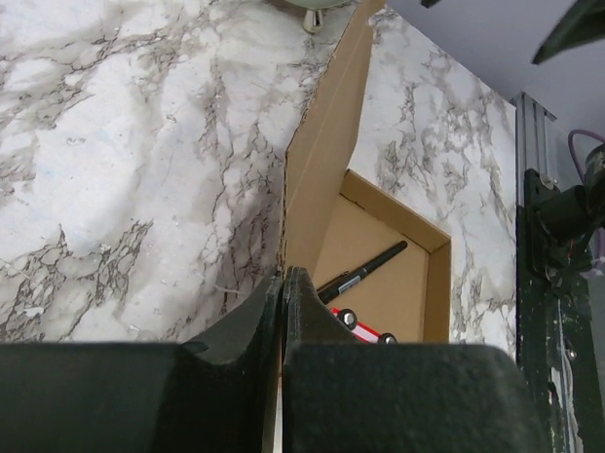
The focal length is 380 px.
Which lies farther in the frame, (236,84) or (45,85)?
(236,84)

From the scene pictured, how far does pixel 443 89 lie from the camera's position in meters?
0.58

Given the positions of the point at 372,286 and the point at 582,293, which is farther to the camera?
the point at 582,293

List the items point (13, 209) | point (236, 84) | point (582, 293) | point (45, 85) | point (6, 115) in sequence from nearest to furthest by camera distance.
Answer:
point (13, 209) → point (6, 115) → point (45, 85) → point (236, 84) → point (582, 293)

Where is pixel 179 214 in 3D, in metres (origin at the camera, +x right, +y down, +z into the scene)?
(-0.095, -0.009, 0.296)

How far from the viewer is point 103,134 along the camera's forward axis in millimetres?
296

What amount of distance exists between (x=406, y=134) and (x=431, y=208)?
10.6cm

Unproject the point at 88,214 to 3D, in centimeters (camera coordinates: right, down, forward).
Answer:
(-14.9, -0.8, 26.4)

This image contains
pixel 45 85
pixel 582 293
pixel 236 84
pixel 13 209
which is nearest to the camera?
pixel 13 209

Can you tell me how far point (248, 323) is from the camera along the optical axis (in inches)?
3.50

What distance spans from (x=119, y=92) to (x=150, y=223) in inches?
4.88

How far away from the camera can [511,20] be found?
0.62m

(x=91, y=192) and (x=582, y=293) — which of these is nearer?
(x=91, y=192)

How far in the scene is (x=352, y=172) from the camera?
35.6 centimetres

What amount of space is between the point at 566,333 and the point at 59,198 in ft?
1.77

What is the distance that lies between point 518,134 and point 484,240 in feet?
0.93

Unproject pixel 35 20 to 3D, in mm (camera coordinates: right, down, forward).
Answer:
(-220, -169, 314)

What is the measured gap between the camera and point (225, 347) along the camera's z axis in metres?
0.07

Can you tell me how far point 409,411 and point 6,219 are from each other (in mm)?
288

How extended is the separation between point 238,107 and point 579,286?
19.56 inches

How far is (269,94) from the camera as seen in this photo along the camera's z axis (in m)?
0.40

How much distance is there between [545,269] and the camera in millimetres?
480

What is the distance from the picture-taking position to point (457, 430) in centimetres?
2.9
